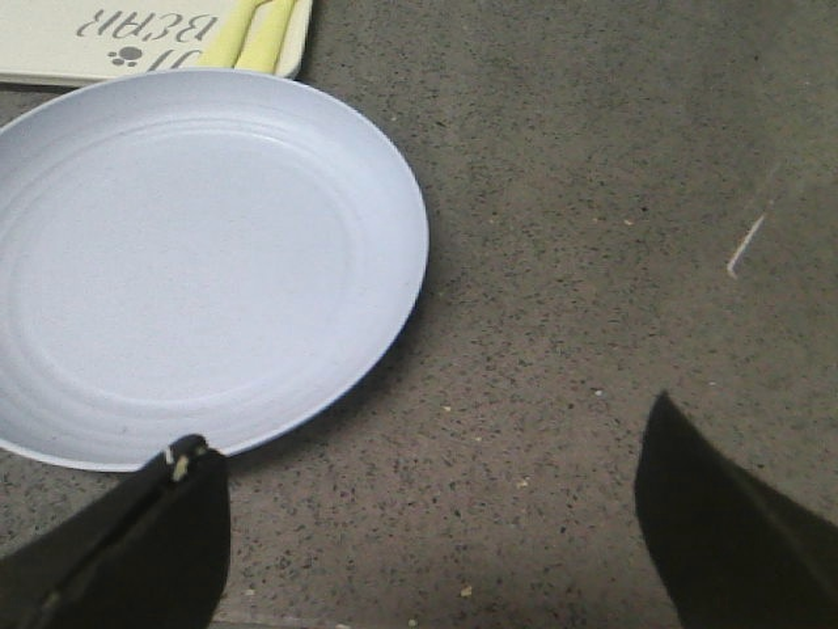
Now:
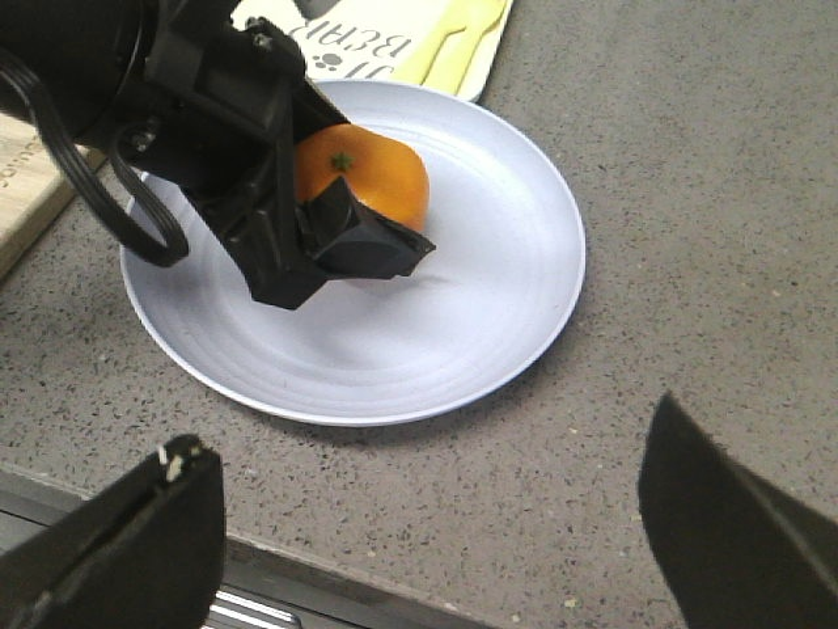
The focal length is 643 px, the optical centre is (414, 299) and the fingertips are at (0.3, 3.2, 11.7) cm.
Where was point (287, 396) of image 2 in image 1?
[126, 444]
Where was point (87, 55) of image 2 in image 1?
out of view
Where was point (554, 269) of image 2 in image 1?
[400, 243]
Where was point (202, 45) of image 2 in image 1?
out of view
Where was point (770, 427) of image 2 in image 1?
[640, 361]
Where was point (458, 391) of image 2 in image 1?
[320, 393]
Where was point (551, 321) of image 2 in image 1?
[404, 299]
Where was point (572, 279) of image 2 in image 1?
[418, 251]
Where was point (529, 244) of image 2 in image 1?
[373, 220]
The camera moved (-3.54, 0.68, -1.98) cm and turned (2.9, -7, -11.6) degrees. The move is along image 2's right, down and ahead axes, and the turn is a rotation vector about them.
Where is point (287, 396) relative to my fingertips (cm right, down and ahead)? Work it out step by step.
In image 1: (126, 444)
Lens distortion: small
Corrected for the turn = (126, 444) rotated by (-2.9, 7, 11.6) degrees = (188, 419)
Disparity in x = 188 - 287 = -99 px
Pixels from centre = 188 - 414 = -226 px
Depth = (focal length * move right - pixels from centre * move ahead) / disparity = (643 * (-3.54) - (-226) * (-1.98)) / (-99) = (-2276.22 - 447.48) / (-99) = -2723.7 / (-99) = 27.5 cm
Right of the camera = (x - centre x) * depth / focal length = (287 - 414) * 27.5 / 643 = -5.4 cm
Down from the camera = (y - centre y) * depth / focal length = (396 - 299) * 27.5 / 643 = 4.1 cm
Offset = (right, down, depth) - fingertips = (-5.4, 4.1, 27.5) - (0.3, 3.2, 11.7) = (-5.7, 0.9, 15.8) cm
Between the fingers? no
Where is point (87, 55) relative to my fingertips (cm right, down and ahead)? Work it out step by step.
In image 1: out of view, so can't triangulate
Depth by eye ≈ 19.3 cm
Right of the camera ≈ -9.7 cm
Down from the camera ≈ -7.2 cm
Offset = (right, down, depth) - fingertips = (-9.7, -7.2, 19.3) - (0.3, 3.2, 11.7) = (-10.0, -10.4, 7.6) cm
Between the fingers? no
